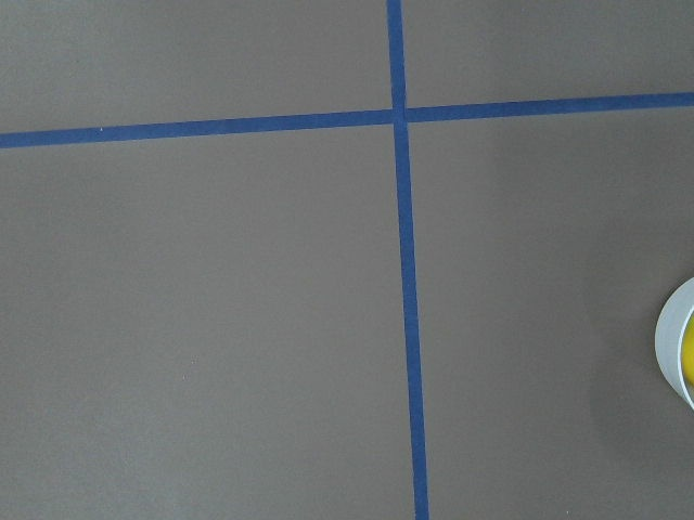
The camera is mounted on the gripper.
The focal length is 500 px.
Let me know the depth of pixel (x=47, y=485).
0.367m.
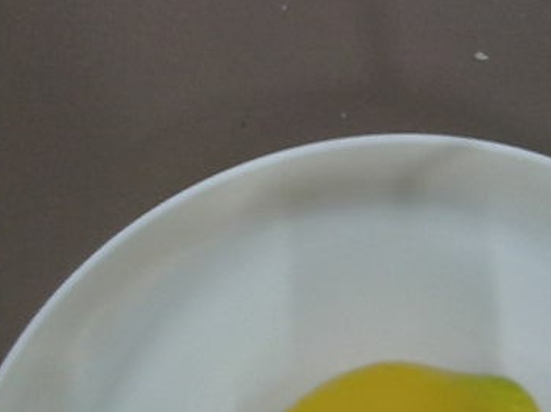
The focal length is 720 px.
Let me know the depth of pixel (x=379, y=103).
0.163m.
